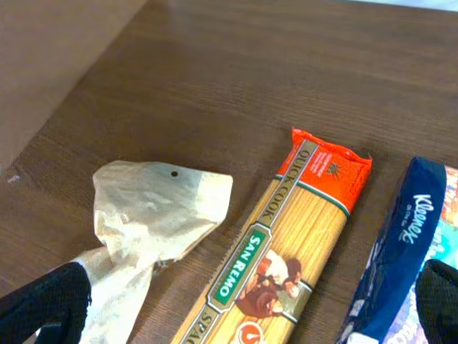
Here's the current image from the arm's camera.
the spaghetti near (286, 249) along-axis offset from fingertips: 0.146 metres
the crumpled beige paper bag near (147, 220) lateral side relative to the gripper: left
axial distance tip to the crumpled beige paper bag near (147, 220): 0.174 metres
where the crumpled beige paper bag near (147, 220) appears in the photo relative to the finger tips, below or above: above
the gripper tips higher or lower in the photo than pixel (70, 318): higher
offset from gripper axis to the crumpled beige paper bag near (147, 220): 0.105 metres to the left and 0.104 metres down
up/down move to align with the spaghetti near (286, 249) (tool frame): 0.112 metres down
